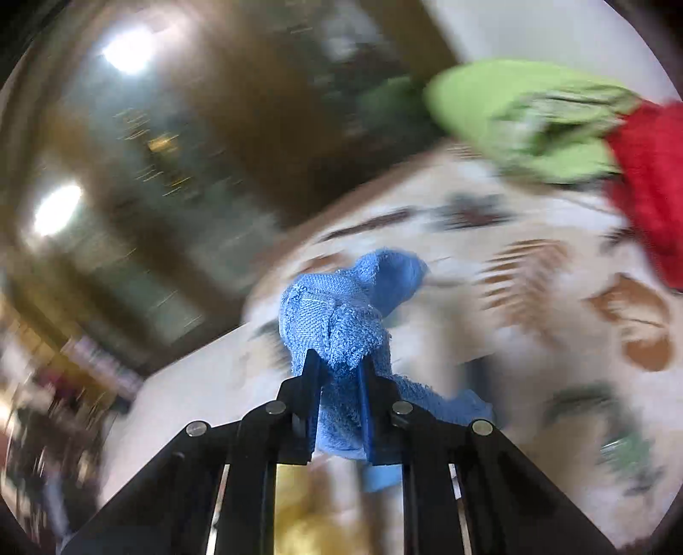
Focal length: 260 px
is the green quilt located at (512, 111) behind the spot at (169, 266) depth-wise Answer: No
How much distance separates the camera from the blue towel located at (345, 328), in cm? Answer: 11.0 cm
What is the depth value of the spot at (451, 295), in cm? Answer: 30.8 cm
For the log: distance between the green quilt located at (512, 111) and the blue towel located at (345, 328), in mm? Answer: 359 mm
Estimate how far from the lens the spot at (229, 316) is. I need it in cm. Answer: 142.0 cm
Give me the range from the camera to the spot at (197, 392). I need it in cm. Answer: 127.0 cm
